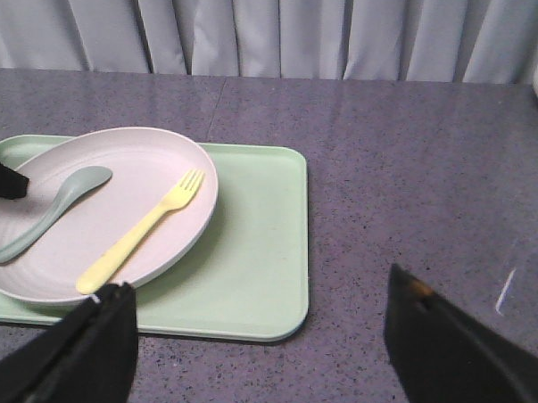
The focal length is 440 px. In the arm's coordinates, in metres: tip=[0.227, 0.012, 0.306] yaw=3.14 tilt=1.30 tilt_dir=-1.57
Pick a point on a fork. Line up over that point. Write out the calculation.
Fork: at (182, 193)
Where the gripper would land: below the picture
Gap right in the picture ≈ -0.081 m
Gap up in the picture ≈ 0.303 m
Picture right, in the arm's axes = (cos(yaw), sin(yaw)) = (cos(3.14), sin(3.14)) = (-1.000, 0.002)
Picture up, in the arm's axes = (-sin(yaw), cos(yaw)) = (-0.002, -1.000)
Move = gap right * picture right + gap up * picture up = -0.081 * (-1.000, 0.002) + 0.303 * (-0.002, -1.000) = (0.080, -0.303) m
New position = tip + move = (0.227, 0.012) + (0.080, -0.303) = (0.307, -0.291) m
Length of the move = sqrt(0.080^2 + (-0.303)^2) = 0.313 m
Already lined up (within 0.02 m)? 0.313 >= 0.02, so no
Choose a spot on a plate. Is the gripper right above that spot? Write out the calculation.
Plate: at (148, 159)
Where the gripper would land: below the picture
Gap right in the picture ≈ -0.126 m
Gap up in the picture ≈ 0.354 m
Picture right, in the arm's axes = (cos(yaw), sin(yaw)) = (cos(3.14), sin(3.14)) = (-1.000, 0.002)
Picture up, in the arm's axes = (-sin(yaw), cos(yaw)) = (-0.002, -1.000)
Move = gap right * picture right + gap up * picture up = -0.126 * (-1.000, 0.002) + 0.354 * (-0.002, -1.000) = (0.125, -0.354) m
New position = tip + move = (0.227, 0.012) + (0.125, -0.354) = (0.352, -0.342) m
Length of the move = sqrt(0.125^2 + (-0.354)^2) = 0.375 m
Lined up (within 0.02 m)? 0.375 >= 0.02, so no
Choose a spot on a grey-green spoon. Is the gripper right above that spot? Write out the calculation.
Grey-green spoon: at (88, 178)
Where the gripper would land: below the picture
Gap right in the picture ≈ -0.184 m
Gap up in the picture ≈ 0.318 m
Picture right, in the arm's axes = (cos(yaw), sin(yaw)) = (cos(3.14), sin(3.14)) = (-1.000, 0.002)
Picture up, in the arm's axes = (-sin(yaw), cos(yaw)) = (-0.002, -1.000)
Move = gap right * picture right + gap up * picture up = -0.184 * (-1.000, 0.002) + 0.318 * (-0.002, -1.000) = (0.183, -0.318) m
New position = tip + move = (0.227, 0.012) + (0.183, -0.318) = (0.410, -0.306) m
Length of the move = sqrt(0.183^2 + (-0.318)^2) = 0.367 m
Lined up (within 0.02 m)? 0.367 >= 0.02, so no
